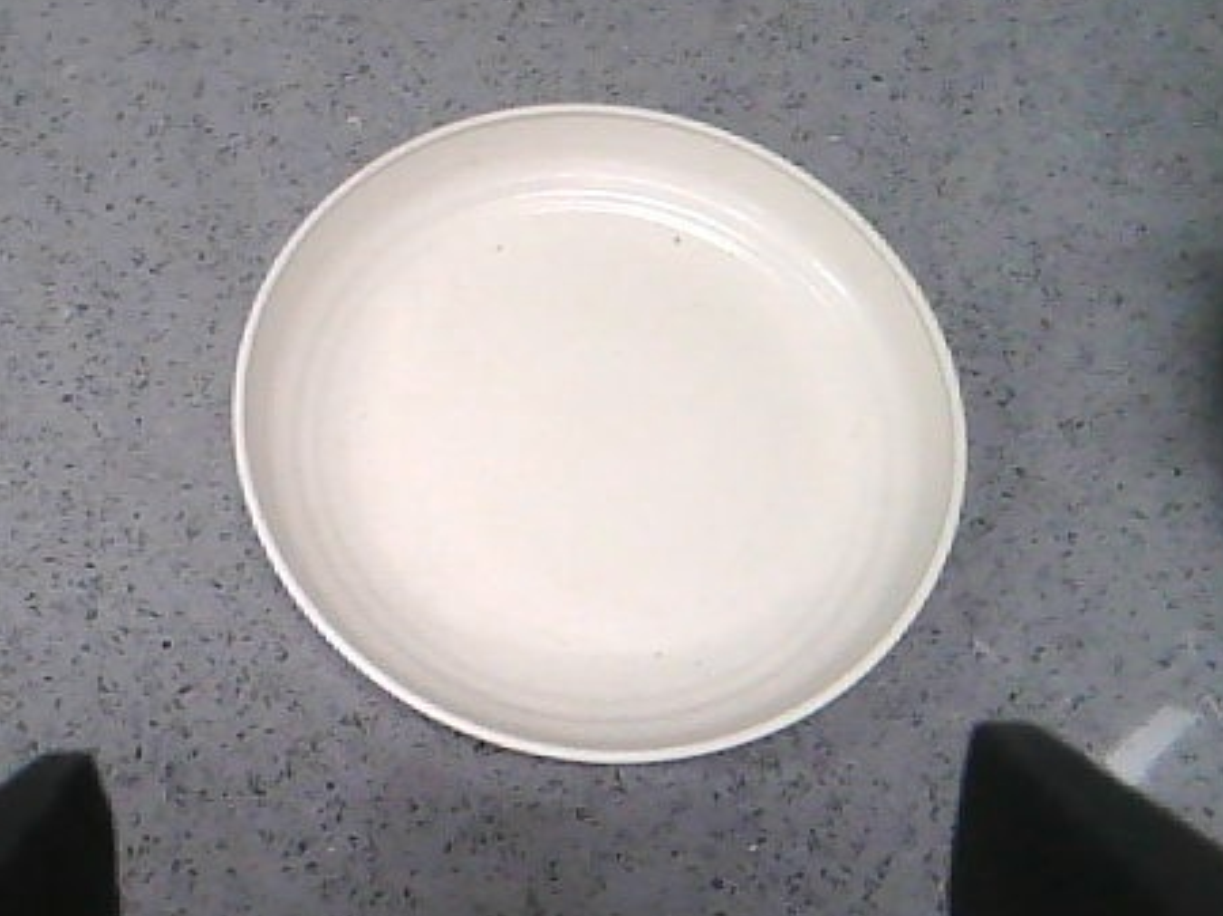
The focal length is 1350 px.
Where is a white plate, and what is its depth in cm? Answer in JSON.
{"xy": [601, 438], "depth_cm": 37.7}
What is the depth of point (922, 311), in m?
0.381
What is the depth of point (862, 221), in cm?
39.3
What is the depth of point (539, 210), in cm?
40.3
